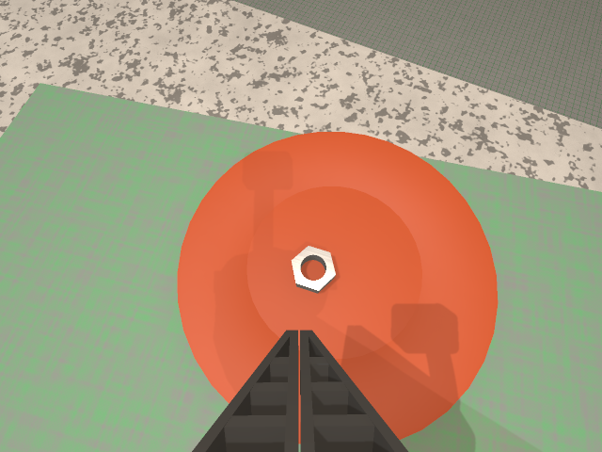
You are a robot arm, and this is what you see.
distance from the point at (x=375, y=48) to the plate at pixel (x=381, y=293)	1547 mm
distance the nut at pixel (x=318, y=257) to the point at (x=215, y=284)	86 mm
the nut at pixel (x=318, y=257) depth value	239 mm
nearer item, the point at (x=145, y=124) vs the point at (x=527, y=280)	the point at (x=527, y=280)
lens-to-plate at pixel (x=381, y=293) distance	240 mm
